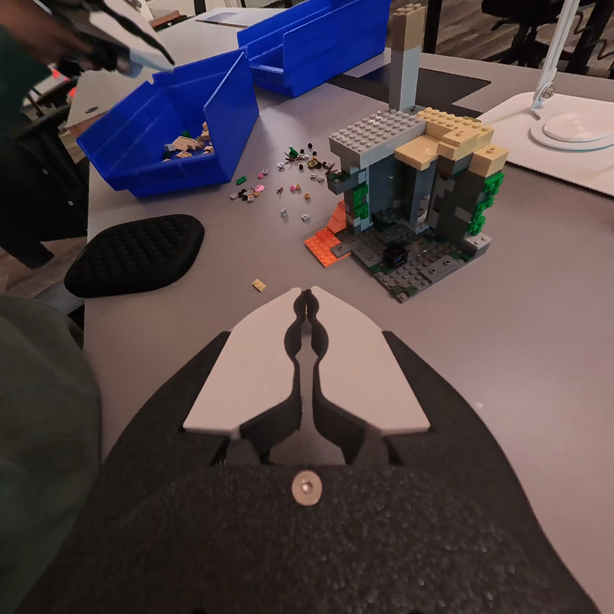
[request] Which is further into the scene, pixel (234, 351) or pixel (69, 128)? Tell me briefly.
[reply] The farther one is pixel (69, 128).
[request] What is the distance between the camera and pixel (127, 143)? Tell me briefly.
[reply] Its depth is about 0.453 meters.
[request] Order pixel (371, 353) and pixel (439, 226) by distance to the camera: which is closest? Tell me briefly.
[reply] Pixel (371, 353) sits closer.
[request] How far does the camera sit from pixel (514, 466)? Tell me briefly.
[reply] I'd say 0.153 meters.
[request] what depth is pixel (465, 1) at
Tell me briefly.
[reply] Looks like 3.190 meters.
[request] I'd like to know the distance between pixel (234, 351) and pixel (465, 1). Tell me briefly.
[reply] Somewhere around 5.291 meters.
[request] I want to know how far pixel (371, 353) is from pixel (514, 466). Tell me briefly.
[reply] My estimate is 0.145 meters.
